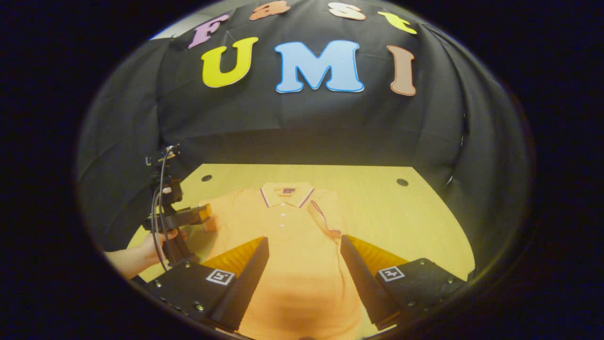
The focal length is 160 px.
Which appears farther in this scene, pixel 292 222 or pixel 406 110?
pixel 406 110

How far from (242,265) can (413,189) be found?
60.5 cm

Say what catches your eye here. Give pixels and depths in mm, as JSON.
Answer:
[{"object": "light wooden table", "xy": [401, 221], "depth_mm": 346}, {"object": "black cloth booth wall", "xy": [330, 123], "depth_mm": 577}]

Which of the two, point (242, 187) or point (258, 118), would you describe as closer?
point (242, 187)

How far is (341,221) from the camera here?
352 mm

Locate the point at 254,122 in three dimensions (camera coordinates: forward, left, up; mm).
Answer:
(588, 205, 251)

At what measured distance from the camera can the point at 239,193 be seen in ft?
1.56

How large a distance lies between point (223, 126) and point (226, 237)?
54.7 centimetres

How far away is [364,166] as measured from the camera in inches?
25.02

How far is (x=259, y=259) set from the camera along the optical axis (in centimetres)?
11.0

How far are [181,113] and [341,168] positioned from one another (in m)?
0.90

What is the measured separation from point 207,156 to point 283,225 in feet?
2.00

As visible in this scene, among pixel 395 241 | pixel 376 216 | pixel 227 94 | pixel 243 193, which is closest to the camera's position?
pixel 395 241

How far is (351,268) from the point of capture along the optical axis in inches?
4.02

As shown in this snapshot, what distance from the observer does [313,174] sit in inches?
23.13

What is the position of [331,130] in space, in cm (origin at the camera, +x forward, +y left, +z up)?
(59.1, -11.7, 20.4)

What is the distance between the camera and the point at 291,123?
585mm

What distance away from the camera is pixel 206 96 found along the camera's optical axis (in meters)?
0.52
